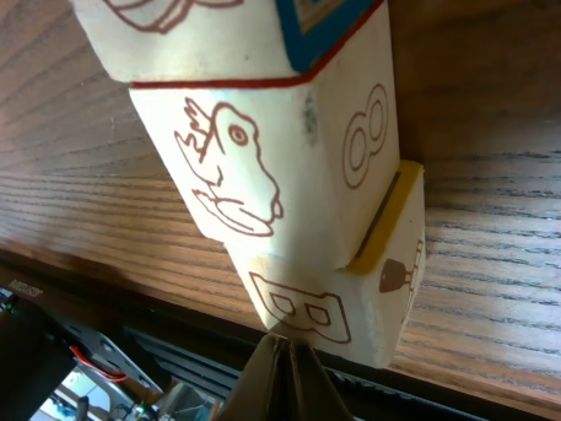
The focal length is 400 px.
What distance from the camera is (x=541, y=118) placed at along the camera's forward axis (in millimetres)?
61

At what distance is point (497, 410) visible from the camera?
120mm

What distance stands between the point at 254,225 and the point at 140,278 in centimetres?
16.2

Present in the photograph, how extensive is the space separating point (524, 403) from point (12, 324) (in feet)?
0.925

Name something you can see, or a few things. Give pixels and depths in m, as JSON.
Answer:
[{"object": "table", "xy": [557, 176], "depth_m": 0.066}, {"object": "yellow-faced block", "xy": [377, 257], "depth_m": 0.064}, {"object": "blocks", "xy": [260, 163], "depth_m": 0.053}]

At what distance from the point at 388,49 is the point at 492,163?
0.028 m

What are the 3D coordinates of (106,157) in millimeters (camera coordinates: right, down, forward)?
(-60, -18, 138)

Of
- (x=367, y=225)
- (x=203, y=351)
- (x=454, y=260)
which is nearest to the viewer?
(x=367, y=225)

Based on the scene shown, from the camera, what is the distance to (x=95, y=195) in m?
0.164

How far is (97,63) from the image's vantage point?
10.6 centimetres

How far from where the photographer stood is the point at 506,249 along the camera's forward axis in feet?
0.266

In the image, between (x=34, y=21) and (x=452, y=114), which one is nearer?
(x=452, y=114)

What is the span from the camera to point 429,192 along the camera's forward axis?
81mm

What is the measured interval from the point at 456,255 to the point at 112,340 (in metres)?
0.192

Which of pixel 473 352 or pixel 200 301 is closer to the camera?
pixel 473 352

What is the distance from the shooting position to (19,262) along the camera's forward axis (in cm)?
30.6

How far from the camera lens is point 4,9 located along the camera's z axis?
11.0 centimetres

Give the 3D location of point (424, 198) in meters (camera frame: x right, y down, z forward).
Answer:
(0.030, -0.003, 0.083)
